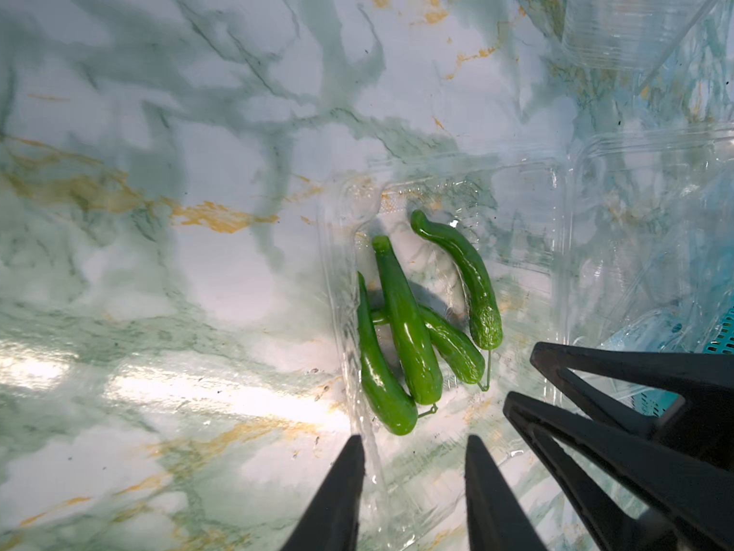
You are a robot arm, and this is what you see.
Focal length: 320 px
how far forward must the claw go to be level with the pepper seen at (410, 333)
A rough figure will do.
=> 0.08 m
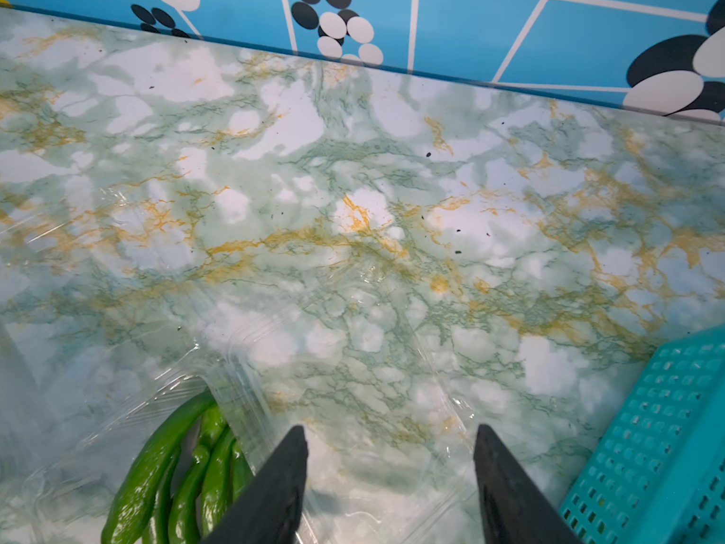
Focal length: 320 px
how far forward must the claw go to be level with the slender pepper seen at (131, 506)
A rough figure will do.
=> 0.05 m
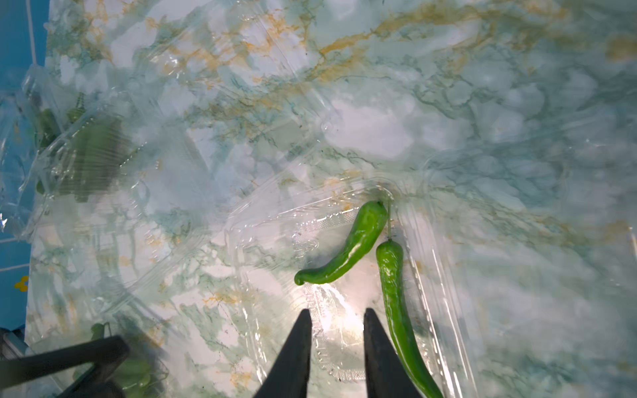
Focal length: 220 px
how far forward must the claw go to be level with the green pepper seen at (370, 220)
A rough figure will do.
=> 0.08 m
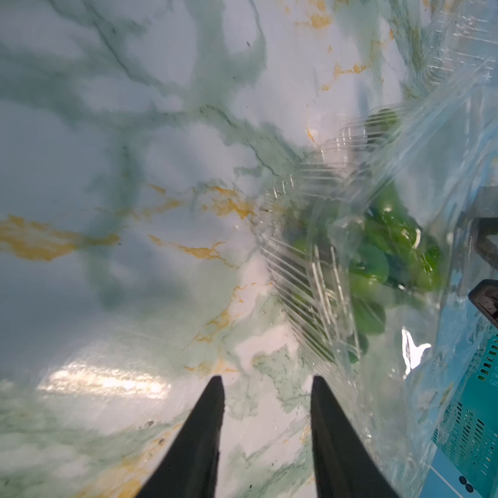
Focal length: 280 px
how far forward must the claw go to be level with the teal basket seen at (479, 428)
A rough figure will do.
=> 0.15 m
